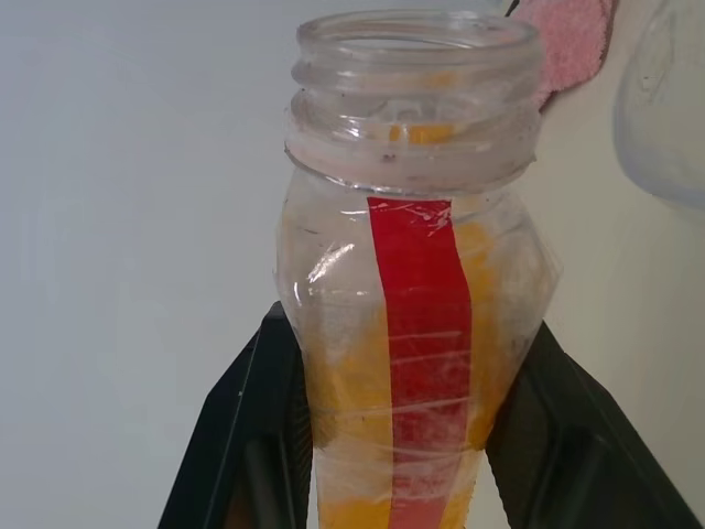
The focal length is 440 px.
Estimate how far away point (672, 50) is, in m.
0.322
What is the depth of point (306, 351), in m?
0.067
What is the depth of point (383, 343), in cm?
6.1
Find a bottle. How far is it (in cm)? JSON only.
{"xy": [416, 270], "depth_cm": 6.2}
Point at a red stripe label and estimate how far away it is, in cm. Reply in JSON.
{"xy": [426, 292], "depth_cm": 5.9}
